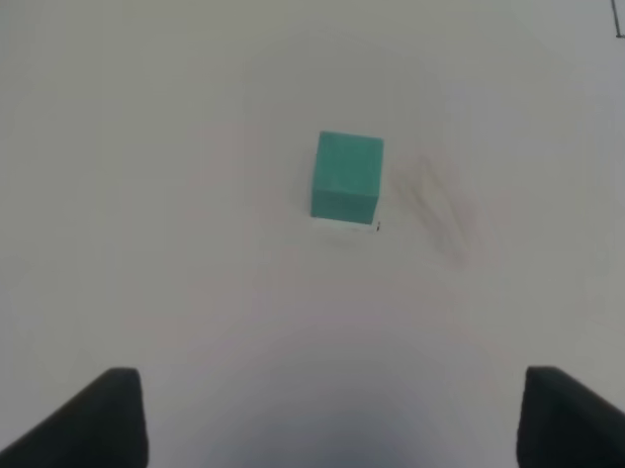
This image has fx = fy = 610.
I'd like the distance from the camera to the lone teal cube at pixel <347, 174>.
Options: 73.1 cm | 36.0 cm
36.0 cm
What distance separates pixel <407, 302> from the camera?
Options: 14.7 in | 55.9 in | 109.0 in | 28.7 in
14.7 in
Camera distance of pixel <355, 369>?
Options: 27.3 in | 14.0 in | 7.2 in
14.0 in
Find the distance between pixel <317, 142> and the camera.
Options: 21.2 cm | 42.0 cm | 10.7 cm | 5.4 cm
42.0 cm
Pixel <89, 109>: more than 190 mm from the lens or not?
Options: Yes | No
Yes
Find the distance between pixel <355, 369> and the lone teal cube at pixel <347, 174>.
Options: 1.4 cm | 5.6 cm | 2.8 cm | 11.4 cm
11.4 cm
